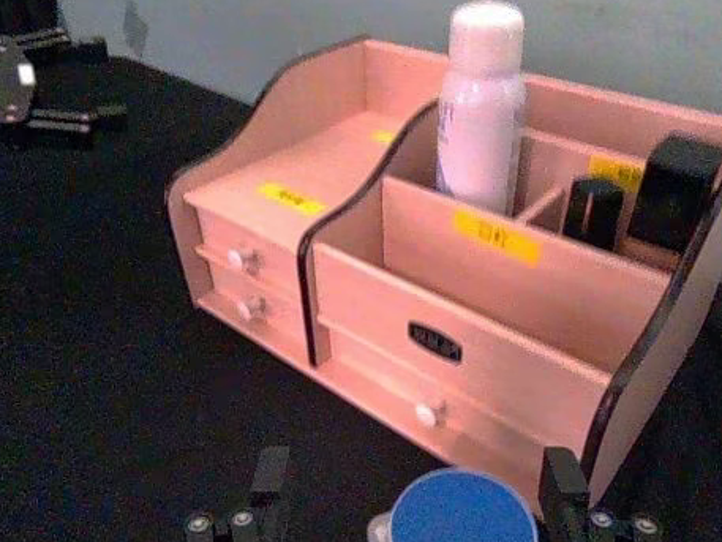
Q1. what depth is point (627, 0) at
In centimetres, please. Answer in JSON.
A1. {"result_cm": 39}

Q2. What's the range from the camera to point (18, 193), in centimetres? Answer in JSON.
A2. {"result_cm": 57}

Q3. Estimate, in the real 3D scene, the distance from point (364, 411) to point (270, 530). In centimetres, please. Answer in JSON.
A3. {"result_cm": 21}

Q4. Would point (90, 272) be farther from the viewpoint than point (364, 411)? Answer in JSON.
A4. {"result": true}

